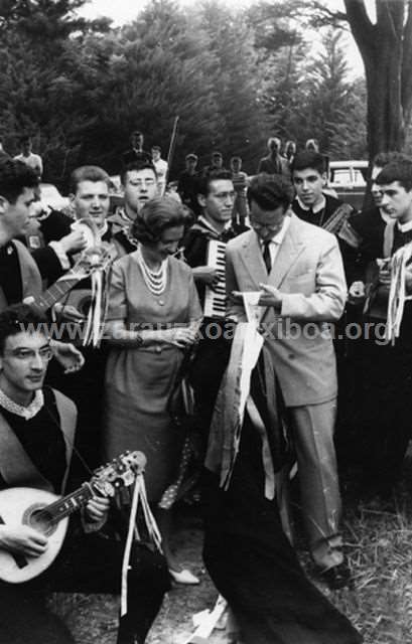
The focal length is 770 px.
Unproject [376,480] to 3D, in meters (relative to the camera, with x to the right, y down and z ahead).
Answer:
(1.05, 0.98, 4.79)

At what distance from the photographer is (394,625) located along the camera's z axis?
354 cm

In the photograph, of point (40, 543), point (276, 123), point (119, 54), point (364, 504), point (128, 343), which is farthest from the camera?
point (276, 123)

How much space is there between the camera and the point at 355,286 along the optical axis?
186 inches

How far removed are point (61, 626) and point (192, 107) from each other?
2494cm

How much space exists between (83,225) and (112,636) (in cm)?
217

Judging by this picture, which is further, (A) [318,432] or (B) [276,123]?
(B) [276,123]

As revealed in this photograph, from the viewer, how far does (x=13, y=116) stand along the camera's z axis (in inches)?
821

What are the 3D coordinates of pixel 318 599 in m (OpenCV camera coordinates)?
(0.48, 1.18, 3.29)

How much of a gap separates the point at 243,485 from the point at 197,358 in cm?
66

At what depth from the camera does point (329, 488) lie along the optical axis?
402cm

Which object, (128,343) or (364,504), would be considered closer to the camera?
(128,343)

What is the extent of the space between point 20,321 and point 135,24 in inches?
957

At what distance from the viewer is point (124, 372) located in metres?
4.02

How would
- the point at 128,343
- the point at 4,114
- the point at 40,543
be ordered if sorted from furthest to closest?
the point at 4,114, the point at 128,343, the point at 40,543

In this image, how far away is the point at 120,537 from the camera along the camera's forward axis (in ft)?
11.2

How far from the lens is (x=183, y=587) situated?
3.94 m

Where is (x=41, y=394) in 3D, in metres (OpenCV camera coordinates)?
(-0.73, 0.33, 3.46)

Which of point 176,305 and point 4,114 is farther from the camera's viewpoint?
point 4,114

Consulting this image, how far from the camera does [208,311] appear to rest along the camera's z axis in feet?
15.4

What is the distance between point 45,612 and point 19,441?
2.31 feet

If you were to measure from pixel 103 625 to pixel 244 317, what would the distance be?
163 centimetres

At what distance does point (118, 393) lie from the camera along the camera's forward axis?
4023 mm
